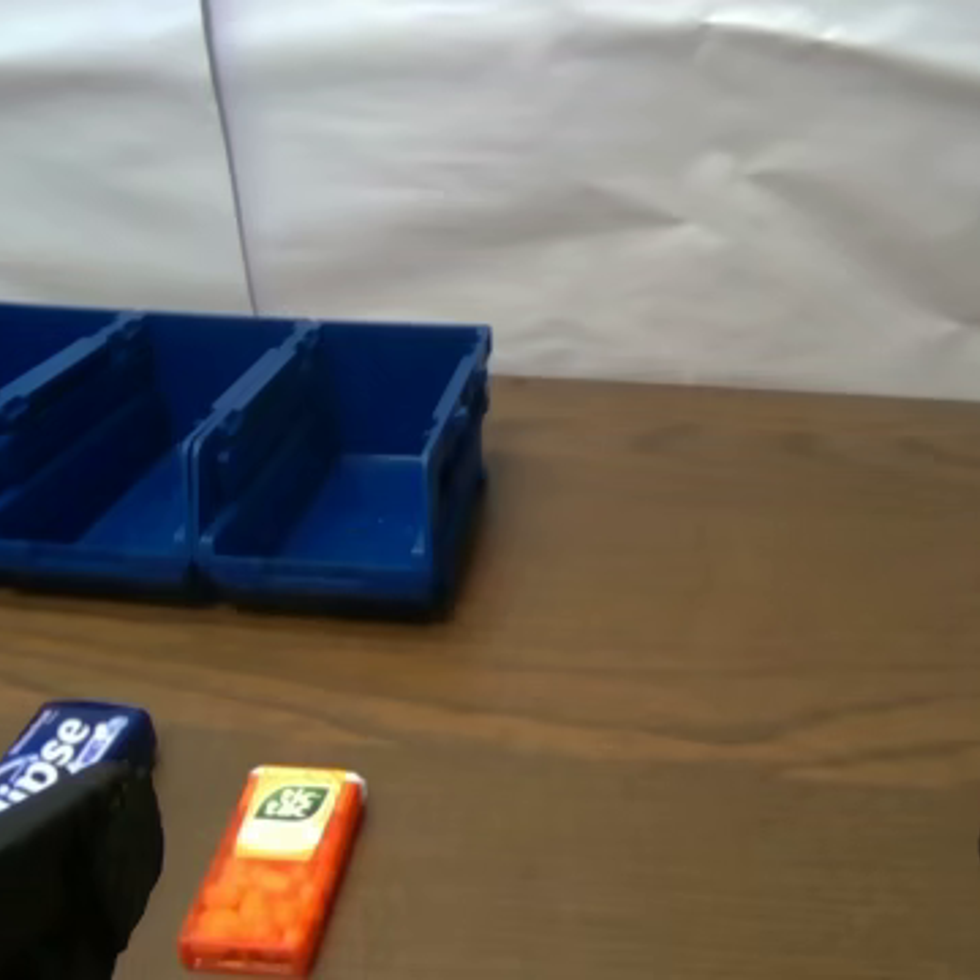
Input: Counting everything to the gripper's right as seen by the camera, is the blue pack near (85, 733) one of the things counted?
Output: No.
Input: To put the blue pack at the image centre by sliding the object itself, should it move left or right?
Output: Right.
Input: Which side of the orange box near (254, 921) do I nudge, right or left, so it ends up closer to the middle of the image?
Output: Left.
